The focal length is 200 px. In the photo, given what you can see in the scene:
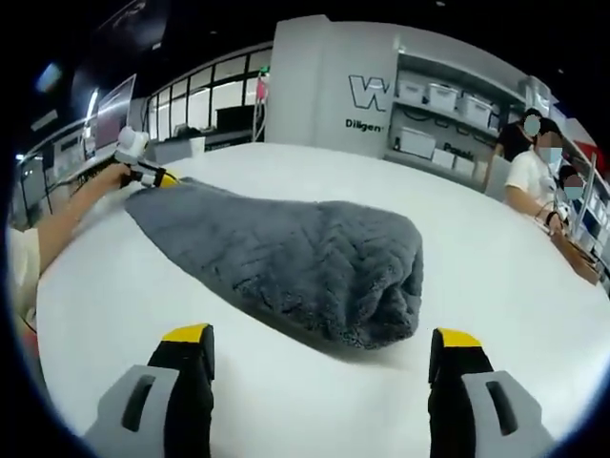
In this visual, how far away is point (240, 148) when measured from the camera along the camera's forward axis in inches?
35.22

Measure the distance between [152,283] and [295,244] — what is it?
0.527 ft

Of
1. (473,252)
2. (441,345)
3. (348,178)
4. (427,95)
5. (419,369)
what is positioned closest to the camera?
(441,345)

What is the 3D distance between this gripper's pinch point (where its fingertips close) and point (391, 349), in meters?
0.056

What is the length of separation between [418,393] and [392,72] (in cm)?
283.6

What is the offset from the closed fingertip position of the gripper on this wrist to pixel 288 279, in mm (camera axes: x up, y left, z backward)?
(27, 31, -10)

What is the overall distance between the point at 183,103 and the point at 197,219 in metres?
5.758

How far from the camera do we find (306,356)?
0.127m

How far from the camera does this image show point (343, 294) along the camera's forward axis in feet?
0.417

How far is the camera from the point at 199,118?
355.7 cm

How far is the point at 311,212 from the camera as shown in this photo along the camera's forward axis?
21.0 cm

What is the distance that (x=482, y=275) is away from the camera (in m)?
0.212

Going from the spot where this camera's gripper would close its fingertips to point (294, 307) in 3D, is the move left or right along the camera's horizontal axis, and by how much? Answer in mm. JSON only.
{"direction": "left", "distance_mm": 25}

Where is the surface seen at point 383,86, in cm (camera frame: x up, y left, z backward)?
(189.1, -83.8, -188.0)

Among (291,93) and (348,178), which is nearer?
(348,178)

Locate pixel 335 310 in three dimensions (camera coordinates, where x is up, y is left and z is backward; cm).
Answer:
(-4.4, -1.2, -11.9)

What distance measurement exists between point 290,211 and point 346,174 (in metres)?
0.390

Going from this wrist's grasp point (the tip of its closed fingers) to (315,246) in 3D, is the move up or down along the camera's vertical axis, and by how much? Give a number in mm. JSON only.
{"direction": "up", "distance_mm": 49}

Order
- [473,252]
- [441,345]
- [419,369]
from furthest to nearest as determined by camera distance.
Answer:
[473,252] → [419,369] → [441,345]

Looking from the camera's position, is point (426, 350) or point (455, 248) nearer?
point (426, 350)

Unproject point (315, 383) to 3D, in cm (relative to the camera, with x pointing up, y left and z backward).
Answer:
(-9.6, 0.1, -10.9)

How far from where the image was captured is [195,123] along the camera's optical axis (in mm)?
3652

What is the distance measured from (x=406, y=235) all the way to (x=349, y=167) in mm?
529

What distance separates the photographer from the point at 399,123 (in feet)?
6.687

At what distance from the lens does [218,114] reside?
120.49 inches

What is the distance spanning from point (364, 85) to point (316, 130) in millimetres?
905

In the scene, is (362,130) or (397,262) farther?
(362,130)
